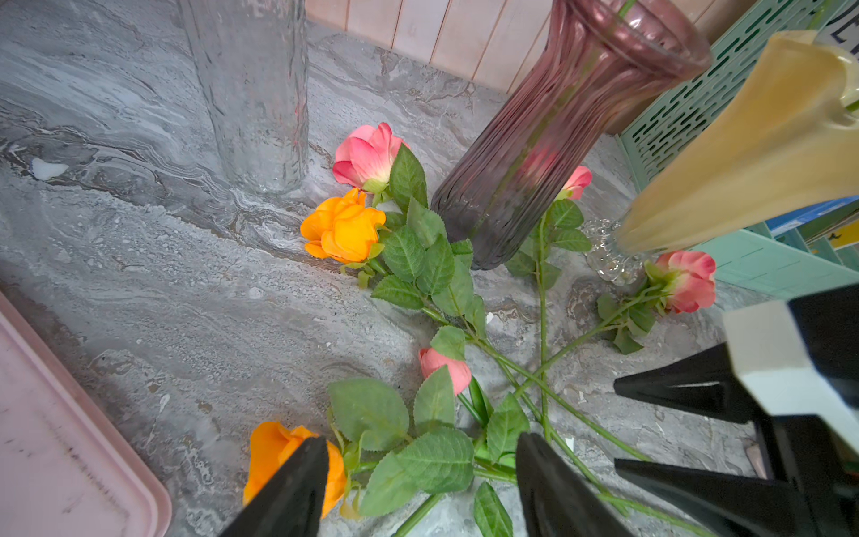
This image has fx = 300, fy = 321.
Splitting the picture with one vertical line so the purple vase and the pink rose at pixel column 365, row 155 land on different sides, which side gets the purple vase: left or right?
right
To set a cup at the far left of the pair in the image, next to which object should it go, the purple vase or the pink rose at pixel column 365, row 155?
the pink rose
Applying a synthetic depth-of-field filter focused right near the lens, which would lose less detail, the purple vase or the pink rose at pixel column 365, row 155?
the purple vase
